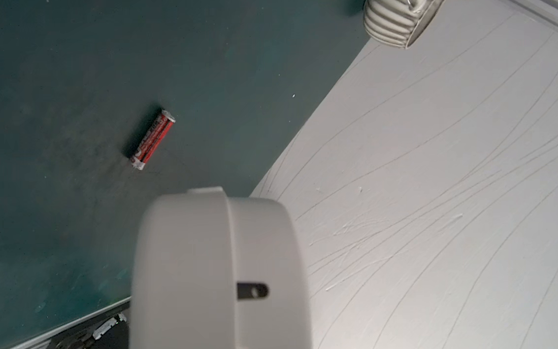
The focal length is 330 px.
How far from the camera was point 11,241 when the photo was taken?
190mm

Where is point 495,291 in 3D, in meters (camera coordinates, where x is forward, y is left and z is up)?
(0.627, -0.360, -0.191)

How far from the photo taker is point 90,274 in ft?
1.02

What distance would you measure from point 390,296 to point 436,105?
0.34 meters

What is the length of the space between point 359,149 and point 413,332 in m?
0.33

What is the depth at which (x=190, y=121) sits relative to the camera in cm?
28.9

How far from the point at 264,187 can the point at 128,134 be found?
0.47 metres

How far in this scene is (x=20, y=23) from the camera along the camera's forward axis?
0.12 metres

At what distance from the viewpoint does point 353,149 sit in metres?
0.69

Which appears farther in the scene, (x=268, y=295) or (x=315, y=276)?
(x=315, y=276)

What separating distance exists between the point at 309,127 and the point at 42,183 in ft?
1.83

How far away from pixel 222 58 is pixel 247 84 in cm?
6.9

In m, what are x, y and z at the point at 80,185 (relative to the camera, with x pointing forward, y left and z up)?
(0.213, 0.141, -0.007)

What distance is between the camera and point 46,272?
0.24m

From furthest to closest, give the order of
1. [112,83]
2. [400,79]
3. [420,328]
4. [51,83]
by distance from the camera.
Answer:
[400,79], [420,328], [112,83], [51,83]

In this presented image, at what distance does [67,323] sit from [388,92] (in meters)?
0.65

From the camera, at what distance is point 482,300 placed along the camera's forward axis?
2.055 feet

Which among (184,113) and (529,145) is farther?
(529,145)

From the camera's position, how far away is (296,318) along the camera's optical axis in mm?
76

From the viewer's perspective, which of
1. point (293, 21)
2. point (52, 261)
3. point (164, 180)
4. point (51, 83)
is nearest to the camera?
point (51, 83)

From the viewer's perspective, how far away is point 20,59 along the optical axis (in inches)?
5.25

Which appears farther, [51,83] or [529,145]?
[529,145]

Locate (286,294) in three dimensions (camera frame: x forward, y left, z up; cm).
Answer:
(7.7, -0.1, -2.6)
